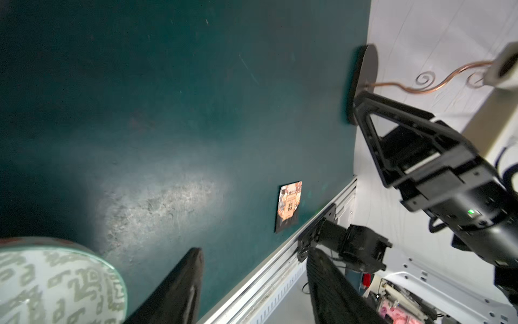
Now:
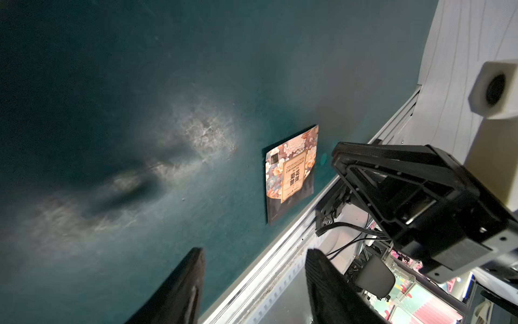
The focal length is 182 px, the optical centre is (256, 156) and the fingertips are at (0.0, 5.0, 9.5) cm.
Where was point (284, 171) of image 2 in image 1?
[286, 200]
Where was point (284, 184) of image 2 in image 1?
[285, 208]
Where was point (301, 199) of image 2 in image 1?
[291, 224]
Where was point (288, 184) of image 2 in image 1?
[287, 209]
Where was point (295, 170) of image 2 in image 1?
[290, 202]
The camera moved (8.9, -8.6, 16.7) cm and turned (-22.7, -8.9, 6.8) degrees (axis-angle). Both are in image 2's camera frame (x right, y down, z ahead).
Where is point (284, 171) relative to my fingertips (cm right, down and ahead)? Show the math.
Match in image 1: (286, 200)
Lens distortion: small, but non-square pixels can throw off triangulation
Depth ≈ 18.2 cm
Right of the camera = (x - centre x) · depth / focal length = (284 - 256) · 18.2 / 182 = 2.8 cm
Down from the camera = (y - centre y) · depth / focal length = (171 - 156) · 18.2 / 182 = 1.5 cm
Offset = (right, down, depth) - fingertips = (2.8, 1.5, 18.2) - (0.0, 5.0, 9.5) = (2.8, -3.5, 8.7) cm
If I closed now, would that point be between the fingertips? no
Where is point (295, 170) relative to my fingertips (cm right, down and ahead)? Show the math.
Match in image 1: (290, 202)
Lens distortion: small, but non-square pixels can throw off triangulation
Depth ≈ 19.4 cm
Right of the camera = (x - centre x) · depth / focal length = (295 - 256) · 19.4 / 182 = 4.2 cm
Down from the camera = (y - centre y) · depth / focal length = (170 - 156) · 19.4 / 182 = 1.5 cm
Offset = (right, down, depth) - fingertips = (4.2, 1.5, 19.4) - (0.0, 5.0, 9.5) = (4.2, -3.5, 9.9) cm
If I closed now, would that point be between the fingertips? no
